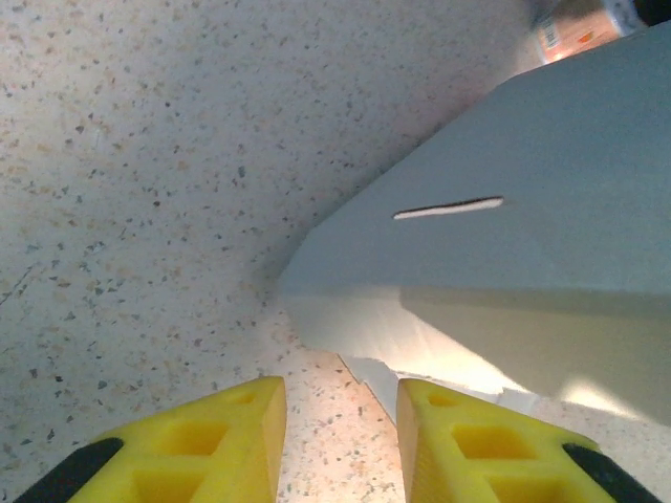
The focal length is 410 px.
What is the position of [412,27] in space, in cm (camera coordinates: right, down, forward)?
(5.5, -15.9, 28.9)

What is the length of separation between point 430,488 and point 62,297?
0.13 meters

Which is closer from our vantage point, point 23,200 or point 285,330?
point 23,200

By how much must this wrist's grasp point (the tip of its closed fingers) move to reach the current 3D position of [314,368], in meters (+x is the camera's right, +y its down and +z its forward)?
(-0.011, 0.019, 0.092)

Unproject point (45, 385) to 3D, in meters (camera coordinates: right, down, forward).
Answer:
(-0.094, 0.043, 0.131)

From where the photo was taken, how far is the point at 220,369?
162 millimetres

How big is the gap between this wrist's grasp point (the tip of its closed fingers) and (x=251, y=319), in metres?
0.09

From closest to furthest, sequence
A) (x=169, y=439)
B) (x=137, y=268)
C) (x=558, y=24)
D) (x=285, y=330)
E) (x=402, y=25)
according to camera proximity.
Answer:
(x=169, y=439)
(x=137, y=268)
(x=285, y=330)
(x=402, y=25)
(x=558, y=24)

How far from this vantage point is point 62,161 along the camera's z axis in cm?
14.8

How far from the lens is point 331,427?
0.601 ft

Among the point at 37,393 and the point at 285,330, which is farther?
the point at 285,330

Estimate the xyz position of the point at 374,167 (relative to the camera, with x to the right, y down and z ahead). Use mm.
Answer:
(23, -48, 236)

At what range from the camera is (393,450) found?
199mm

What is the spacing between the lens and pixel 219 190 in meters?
0.18

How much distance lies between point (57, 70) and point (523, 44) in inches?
15.26

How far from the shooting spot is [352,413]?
7.52 inches

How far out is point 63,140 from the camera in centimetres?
14.9

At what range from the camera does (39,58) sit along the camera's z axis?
151 millimetres

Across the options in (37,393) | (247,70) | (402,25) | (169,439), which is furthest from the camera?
(402,25)

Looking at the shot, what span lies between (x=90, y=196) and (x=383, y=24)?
0.708ft

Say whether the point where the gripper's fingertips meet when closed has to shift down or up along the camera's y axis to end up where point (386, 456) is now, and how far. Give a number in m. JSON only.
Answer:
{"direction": "down", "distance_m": 0.065}

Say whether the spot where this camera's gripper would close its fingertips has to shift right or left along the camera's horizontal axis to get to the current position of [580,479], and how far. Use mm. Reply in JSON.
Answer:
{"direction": "right", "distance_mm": 32}

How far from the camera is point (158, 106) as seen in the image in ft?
0.57

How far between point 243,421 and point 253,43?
0.20m

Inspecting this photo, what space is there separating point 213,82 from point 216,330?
0.11 metres

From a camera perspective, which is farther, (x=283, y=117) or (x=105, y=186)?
(x=283, y=117)

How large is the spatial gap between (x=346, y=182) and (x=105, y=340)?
0.14 m
